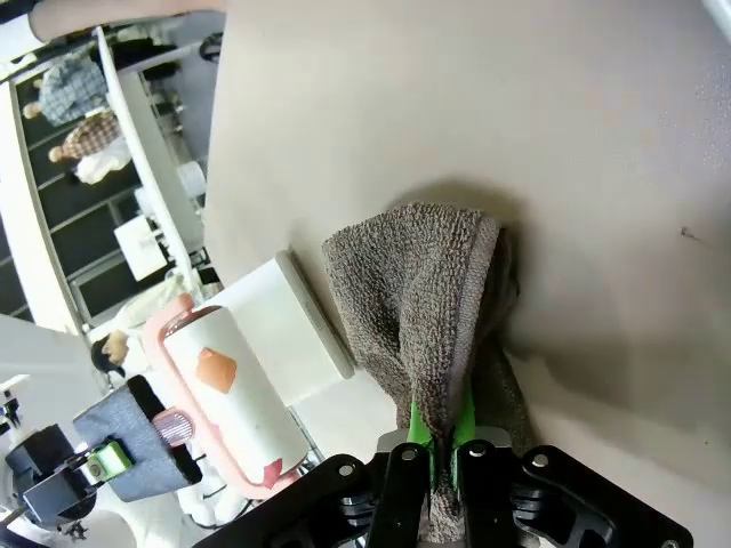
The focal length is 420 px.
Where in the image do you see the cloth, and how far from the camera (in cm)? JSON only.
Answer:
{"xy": [423, 296], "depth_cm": 11.8}

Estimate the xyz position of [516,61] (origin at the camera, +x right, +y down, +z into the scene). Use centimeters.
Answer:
(3.8, -5.4, 8.5)

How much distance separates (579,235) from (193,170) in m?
4.007

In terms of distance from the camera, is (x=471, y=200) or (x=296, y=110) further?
(x=296, y=110)

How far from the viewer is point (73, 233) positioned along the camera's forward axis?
449.5cm

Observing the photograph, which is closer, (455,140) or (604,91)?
(604,91)

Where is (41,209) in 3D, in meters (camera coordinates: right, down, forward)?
(-4.120, -0.998, 4.228)

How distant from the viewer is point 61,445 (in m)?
0.279

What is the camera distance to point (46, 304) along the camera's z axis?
163.87 inches

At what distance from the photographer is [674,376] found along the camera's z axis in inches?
3.28

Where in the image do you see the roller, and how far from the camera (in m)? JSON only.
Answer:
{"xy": [222, 381], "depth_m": 0.216}

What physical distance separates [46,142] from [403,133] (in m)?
6.151

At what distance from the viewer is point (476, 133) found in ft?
0.354

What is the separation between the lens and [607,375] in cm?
10.5

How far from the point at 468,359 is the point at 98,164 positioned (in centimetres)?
532.3

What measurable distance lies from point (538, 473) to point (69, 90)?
431.0cm

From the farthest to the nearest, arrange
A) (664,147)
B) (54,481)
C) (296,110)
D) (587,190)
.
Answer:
(54,481) > (296,110) > (587,190) > (664,147)

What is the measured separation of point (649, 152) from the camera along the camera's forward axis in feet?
0.225

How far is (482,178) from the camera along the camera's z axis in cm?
11.5
